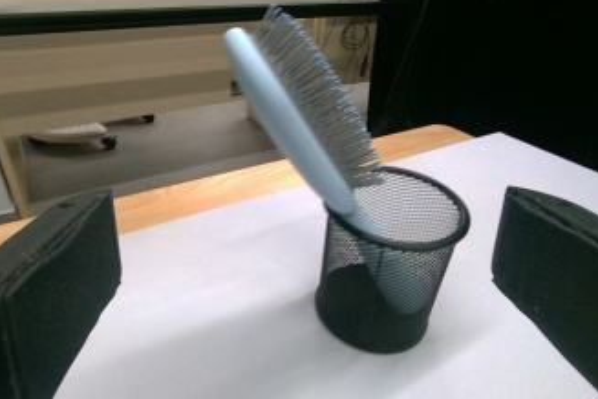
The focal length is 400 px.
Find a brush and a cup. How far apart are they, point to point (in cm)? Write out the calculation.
Brush: pixel (291, 85), depth ≈ 18.2 cm
Cup: pixel (383, 271), depth ≈ 23.2 cm
Difference in the image plane ≈ 11.3 cm
Depth difference = 23.2 − 18.2 = 5.0 cm
Total distance = √(difference in the image plane² + depth difference²) = √(11.3² + 5.0²) = 12.4 cm
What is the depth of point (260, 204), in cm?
42.0
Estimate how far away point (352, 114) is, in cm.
19.4
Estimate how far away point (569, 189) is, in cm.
46.1
